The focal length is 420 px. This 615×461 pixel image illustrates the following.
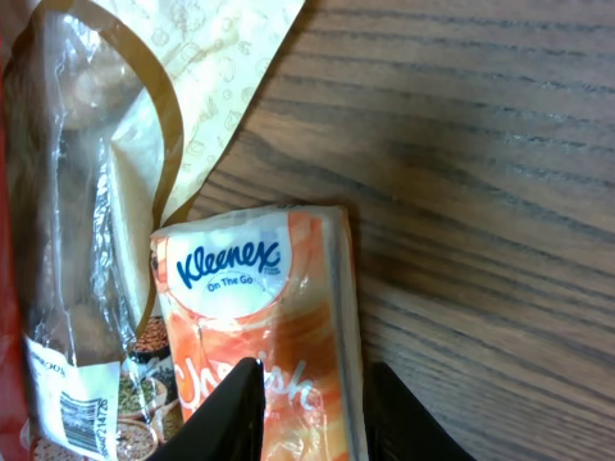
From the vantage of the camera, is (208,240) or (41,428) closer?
(208,240)

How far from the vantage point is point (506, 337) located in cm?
11.4

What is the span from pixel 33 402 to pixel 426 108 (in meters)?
0.145

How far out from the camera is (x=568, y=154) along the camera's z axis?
104 millimetres

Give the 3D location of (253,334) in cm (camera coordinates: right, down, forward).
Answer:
(-1.3, 2.6, 10.4)

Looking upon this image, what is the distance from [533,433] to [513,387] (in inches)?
0.58

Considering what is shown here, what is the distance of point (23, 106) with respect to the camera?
0.109 metres

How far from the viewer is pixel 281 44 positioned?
12.1cm

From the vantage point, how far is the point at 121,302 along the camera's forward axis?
0.120 meters

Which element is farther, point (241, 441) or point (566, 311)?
point (566, 311)

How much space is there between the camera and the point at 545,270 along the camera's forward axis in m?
0.109

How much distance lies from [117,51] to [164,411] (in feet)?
0.335

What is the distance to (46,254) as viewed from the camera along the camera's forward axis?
118 millimetres

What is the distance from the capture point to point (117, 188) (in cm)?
11.7

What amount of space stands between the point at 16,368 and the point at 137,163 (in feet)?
0.225

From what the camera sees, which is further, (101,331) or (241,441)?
(101,331)

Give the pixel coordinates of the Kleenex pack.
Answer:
(258, 322)

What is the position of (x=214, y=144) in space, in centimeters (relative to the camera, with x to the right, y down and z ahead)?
(-2.7, -2.5, 12.3)
